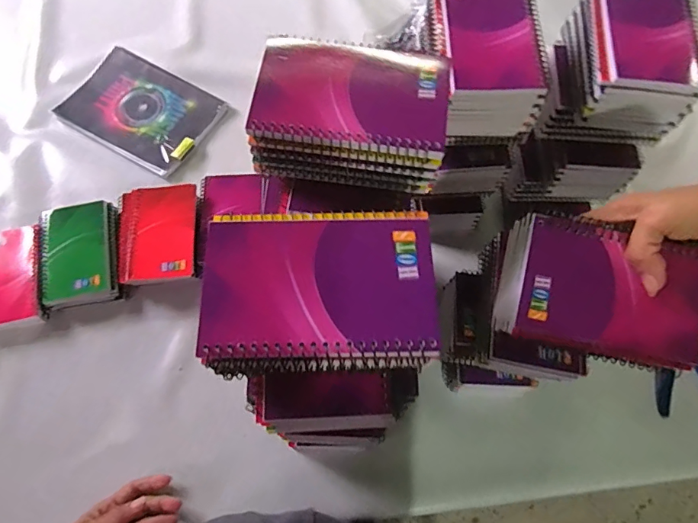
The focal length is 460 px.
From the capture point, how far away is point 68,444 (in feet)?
1.771

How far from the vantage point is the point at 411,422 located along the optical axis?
0.555 metres

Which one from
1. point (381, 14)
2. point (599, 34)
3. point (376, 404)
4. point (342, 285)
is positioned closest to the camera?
point (342, 285)

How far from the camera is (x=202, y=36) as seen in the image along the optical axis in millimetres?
775

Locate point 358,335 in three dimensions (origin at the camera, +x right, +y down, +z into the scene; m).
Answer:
(0.005, 0.040, 0.249)

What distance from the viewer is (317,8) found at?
82.3cm

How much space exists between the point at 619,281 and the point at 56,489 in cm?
61.0

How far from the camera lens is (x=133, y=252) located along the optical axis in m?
0.577

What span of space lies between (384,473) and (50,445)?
39.5 centimetres

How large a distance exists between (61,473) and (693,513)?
4.707ft

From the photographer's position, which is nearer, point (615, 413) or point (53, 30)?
point (615, 413)

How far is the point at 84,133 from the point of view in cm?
68.5

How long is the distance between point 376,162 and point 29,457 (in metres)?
0.544

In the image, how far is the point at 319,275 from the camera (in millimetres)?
263

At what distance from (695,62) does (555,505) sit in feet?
3.948

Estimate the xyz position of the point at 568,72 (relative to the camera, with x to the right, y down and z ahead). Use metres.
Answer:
(0.223, -0.193, 0.467)

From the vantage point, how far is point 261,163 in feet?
1.095

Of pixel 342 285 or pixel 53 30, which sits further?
pixel 53 30

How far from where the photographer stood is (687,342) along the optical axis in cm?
32.0

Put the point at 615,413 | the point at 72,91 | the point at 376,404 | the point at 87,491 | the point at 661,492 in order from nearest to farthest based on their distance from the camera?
the point at 376,404
the point at 87,491
the point at 615,413
the point at 72,91
the point at 661,492

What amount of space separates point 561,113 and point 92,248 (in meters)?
0.598

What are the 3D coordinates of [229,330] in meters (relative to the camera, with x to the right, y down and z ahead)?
(-0.065, 0.038, 0.250)

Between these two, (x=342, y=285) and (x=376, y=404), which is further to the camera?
(x=376, y=404)
